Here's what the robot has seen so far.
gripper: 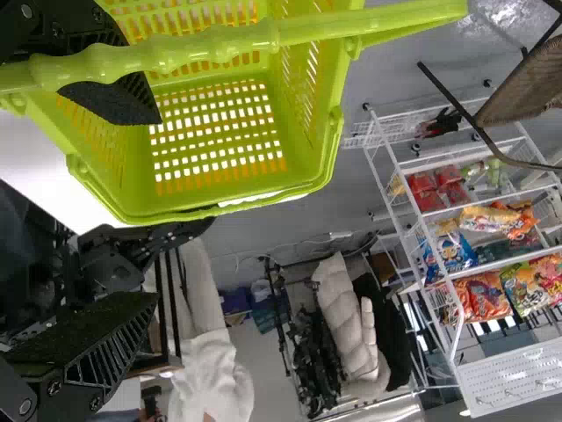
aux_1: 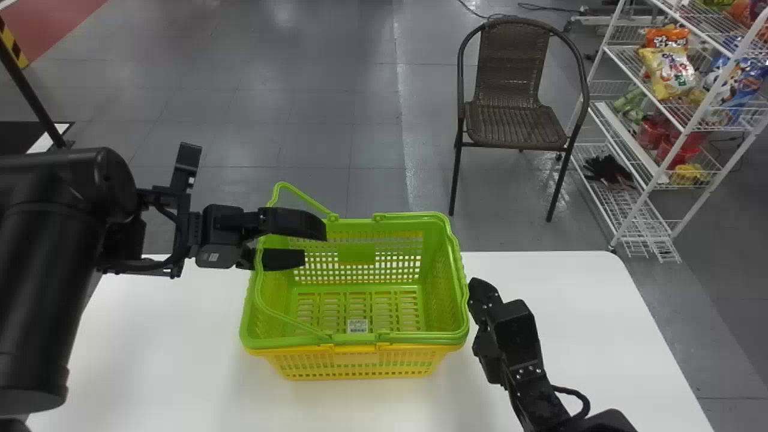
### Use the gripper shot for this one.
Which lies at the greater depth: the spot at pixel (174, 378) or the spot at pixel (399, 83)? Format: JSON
{"answer": "spot at pixel (174, 378)"}

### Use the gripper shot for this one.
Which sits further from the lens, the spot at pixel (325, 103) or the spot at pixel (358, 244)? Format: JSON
{"answer": "spot at pixel (358, 244)"}

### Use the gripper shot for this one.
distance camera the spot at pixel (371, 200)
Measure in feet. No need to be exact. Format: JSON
{"answer_ft": 10}

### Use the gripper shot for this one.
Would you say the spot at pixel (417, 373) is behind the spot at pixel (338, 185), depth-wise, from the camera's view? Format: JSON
{"answer": true}

